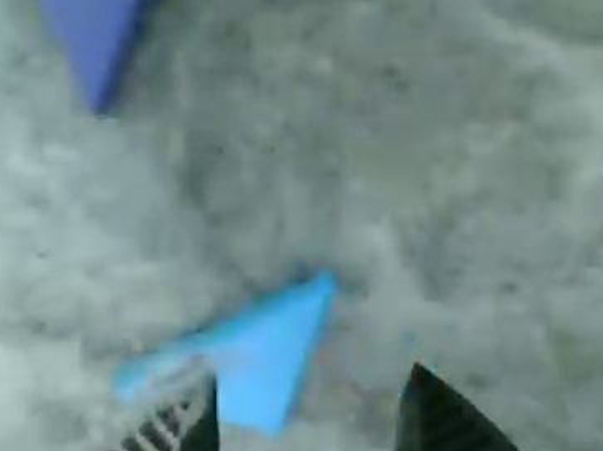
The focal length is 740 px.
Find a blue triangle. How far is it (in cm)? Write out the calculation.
Position in the image: (256, 352)
Edge pixels: (220, 324), (271, 433)
Size in the image = √((271 − 220)² + (433 − 324)²) = 120 px
Real size ≈ 2.4 cm
Distance from the camera = focal length × real size ÷ size in the image = 740 × 2.4 ÷ 120 = 14.8 cm
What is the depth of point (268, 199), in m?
0.14
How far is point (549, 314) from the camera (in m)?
0.14
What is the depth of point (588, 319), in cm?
14.5
